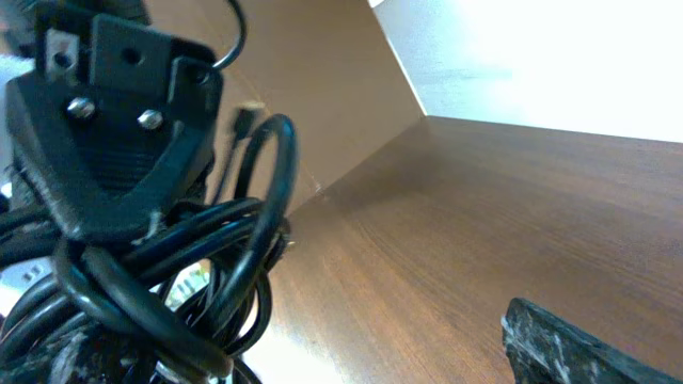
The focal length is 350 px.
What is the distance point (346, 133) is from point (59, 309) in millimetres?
988

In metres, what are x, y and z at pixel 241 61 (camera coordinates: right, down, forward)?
(-0.254, -0.338, 0.902)

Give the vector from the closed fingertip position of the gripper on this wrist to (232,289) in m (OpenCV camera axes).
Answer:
(-0.032, -0.005, 0.008)

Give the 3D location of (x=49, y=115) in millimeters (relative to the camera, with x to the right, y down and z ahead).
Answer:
(-92, -24, 109)

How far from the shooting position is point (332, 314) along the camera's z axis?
23.41 inches

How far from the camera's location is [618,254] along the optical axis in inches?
16.14

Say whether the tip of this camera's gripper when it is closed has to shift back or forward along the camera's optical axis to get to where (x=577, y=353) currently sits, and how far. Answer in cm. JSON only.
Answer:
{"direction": "back", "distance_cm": 2.7}

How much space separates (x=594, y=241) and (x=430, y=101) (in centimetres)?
68.3

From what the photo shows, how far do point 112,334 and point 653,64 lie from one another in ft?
2.11

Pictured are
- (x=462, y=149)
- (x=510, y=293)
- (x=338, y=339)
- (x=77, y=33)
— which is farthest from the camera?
(x=462, y=149)

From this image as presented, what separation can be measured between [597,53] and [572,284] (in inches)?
13.97

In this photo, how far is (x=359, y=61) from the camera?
100.6cm

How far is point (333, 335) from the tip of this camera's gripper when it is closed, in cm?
49.7

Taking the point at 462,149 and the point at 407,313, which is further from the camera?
the point at 462,149

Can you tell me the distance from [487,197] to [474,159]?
0.496 ft

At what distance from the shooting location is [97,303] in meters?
0.07

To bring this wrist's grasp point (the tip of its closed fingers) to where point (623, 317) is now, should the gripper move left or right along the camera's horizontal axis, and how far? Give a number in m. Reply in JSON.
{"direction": "right", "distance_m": 0.294}

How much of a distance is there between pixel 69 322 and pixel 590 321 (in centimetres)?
45.3

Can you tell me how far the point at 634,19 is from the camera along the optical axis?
45.1cm

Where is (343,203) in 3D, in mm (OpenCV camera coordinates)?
(11, 34, 916)

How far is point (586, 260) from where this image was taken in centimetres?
42.5

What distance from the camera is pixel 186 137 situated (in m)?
0.13

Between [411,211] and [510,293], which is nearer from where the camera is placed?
[510,293]

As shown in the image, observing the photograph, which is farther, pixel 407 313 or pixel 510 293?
pixel 407 313

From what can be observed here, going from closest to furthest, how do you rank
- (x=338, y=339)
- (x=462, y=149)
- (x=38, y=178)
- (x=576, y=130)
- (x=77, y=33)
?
(x=38, y=178) → (x=77, y=33) → (x=338, y=339) → (x=576, y=130) → (x=462, y=149)

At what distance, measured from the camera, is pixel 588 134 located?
612 millimetres

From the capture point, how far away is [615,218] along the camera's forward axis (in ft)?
1.48
